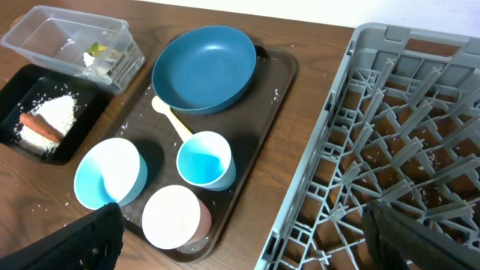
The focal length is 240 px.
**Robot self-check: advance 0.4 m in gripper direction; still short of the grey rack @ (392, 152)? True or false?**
false

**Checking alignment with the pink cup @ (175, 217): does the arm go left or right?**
left

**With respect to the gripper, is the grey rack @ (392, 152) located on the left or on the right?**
right

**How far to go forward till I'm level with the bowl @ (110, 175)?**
roughly 29.9 cm

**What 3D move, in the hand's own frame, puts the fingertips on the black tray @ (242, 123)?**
right by 0.6 cm; down by 9.3 cm; forward by 33.3 cm

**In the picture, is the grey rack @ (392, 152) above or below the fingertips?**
above

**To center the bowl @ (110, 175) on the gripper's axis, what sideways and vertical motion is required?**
left by 23.5 cm; down by 18.3 cm

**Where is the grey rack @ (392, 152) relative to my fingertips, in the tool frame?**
right by 22.4 cm; down by 9.9 cm; forward by 23.8 cm

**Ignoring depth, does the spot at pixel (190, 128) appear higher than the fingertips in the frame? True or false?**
true

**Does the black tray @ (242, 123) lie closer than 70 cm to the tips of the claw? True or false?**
true

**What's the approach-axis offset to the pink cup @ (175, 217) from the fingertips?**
roughly 16.0 cm

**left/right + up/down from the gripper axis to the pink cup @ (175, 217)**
left by 7.8 cm; down by 15.0 cm

